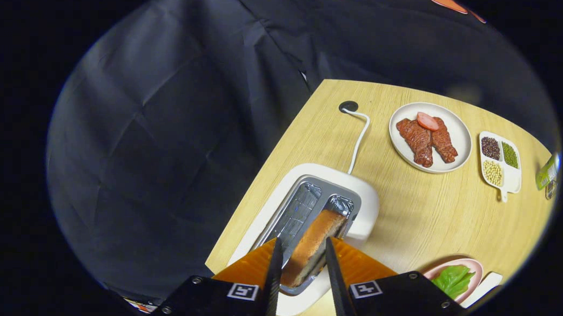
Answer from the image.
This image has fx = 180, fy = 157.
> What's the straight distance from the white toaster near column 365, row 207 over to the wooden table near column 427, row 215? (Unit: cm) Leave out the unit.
20.9
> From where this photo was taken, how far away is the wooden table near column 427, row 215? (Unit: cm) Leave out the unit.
23.1
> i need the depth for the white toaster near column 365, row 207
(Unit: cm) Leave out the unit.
15.9
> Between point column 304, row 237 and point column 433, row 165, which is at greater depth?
point column 433, row 165
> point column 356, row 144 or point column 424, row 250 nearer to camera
point column 424, row 250
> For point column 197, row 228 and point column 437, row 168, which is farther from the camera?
point column 197, row 228
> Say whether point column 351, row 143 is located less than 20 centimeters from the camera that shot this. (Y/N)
N
